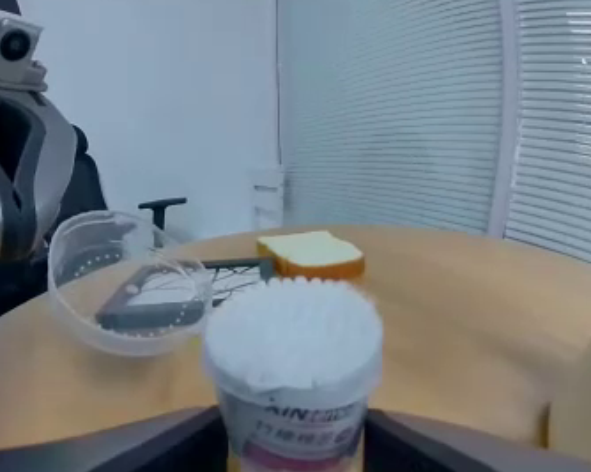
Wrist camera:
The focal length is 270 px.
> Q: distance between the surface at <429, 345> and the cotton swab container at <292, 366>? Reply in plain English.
Straight line: 15.6 cm.
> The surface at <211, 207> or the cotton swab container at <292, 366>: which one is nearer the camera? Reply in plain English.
The cotton swab container at <292, 366> is closest.
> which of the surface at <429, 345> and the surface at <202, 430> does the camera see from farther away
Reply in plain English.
The surface at <429, 345>, it's more distant.
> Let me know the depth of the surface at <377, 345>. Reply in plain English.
About 6.2 cm from the camera.
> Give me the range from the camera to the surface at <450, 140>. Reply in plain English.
Somewhere near 68.9 cm.
